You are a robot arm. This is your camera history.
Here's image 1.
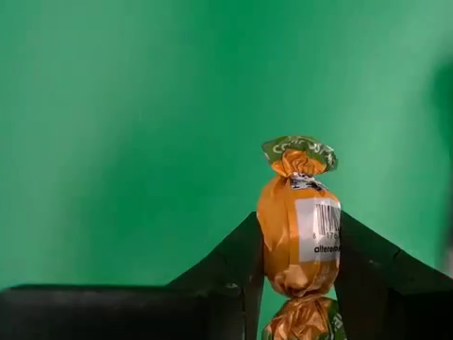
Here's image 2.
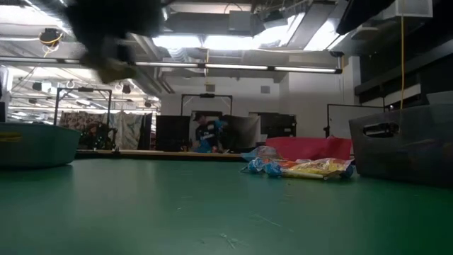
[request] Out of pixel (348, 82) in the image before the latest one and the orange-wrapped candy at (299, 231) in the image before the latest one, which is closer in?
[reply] the orange-wrapped candy at (299, 231) in the image before the latest one
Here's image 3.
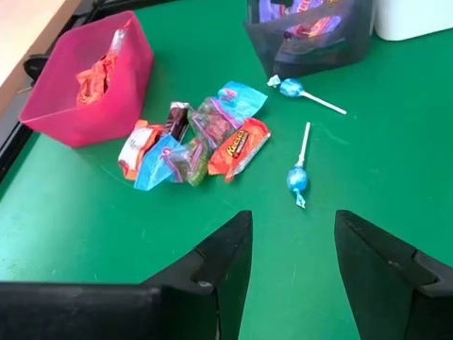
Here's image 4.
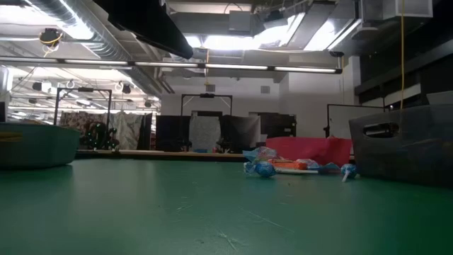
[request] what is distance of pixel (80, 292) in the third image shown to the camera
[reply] 37 mm from the camera.
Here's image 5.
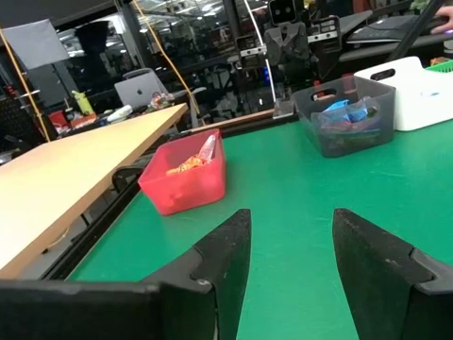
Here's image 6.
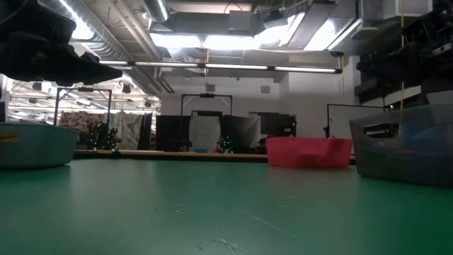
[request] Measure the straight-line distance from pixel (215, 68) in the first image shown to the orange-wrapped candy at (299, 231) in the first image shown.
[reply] Best guess: 157 mm.
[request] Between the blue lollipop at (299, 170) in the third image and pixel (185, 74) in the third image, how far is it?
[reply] It's about 246 mm.
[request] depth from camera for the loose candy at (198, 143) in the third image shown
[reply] I'd estimate 319 mm.
